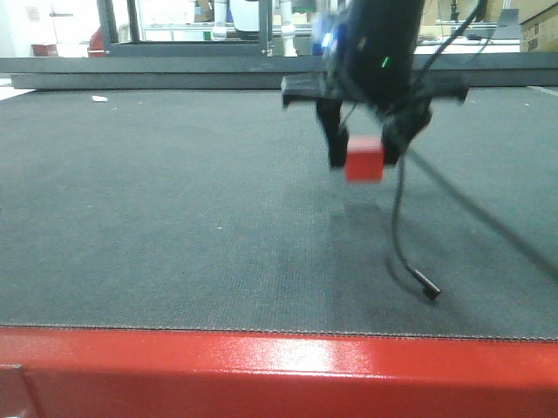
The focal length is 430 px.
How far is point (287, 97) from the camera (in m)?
0.38
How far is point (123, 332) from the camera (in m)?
0.28
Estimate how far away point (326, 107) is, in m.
0.37
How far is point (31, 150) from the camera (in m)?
0.65
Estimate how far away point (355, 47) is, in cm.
33.7
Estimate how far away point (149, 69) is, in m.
1.10
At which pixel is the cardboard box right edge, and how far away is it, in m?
(539, 33), 1.087 m
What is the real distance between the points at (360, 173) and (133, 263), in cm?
22.3
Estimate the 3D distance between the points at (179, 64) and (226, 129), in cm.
44.3
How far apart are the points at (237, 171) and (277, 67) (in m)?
0.60
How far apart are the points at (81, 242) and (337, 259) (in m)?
0.23
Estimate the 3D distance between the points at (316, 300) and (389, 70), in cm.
18.8
